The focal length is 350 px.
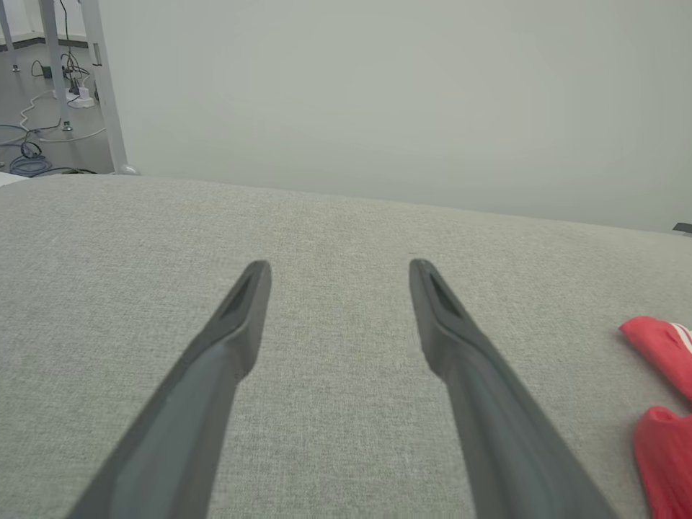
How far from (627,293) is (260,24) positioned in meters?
0.577

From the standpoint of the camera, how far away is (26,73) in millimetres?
1748

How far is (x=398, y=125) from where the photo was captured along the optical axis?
603 millimetres

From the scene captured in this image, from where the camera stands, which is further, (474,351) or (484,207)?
(484,207)

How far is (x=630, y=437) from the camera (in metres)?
0.230

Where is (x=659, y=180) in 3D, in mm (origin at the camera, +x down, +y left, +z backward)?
(-152, -603, -685)

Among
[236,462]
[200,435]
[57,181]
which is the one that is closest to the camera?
[200,435]

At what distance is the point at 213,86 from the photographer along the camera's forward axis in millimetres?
555

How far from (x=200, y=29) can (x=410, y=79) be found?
33.4cm

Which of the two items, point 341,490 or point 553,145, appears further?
point 553,145

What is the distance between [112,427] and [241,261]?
0.489 ft

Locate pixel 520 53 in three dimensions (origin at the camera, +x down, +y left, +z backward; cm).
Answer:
(-31.7, -26.8, -53.7)

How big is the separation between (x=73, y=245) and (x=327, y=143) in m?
0.440

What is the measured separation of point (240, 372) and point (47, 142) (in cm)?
160.6

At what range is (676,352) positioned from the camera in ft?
0.884

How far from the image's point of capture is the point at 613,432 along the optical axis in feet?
0.757

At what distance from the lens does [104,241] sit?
0.290m

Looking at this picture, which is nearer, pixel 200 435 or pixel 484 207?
pixel 200 435

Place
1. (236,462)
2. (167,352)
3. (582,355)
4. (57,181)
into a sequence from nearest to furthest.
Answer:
(236,462) → (167,352) → (582,355) → (57,181)

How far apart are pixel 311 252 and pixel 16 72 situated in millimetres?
2541

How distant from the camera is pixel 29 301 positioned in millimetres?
231

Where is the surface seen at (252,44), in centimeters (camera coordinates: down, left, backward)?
(-33.1, 14.3, -51.7)

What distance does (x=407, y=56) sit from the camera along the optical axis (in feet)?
1.757
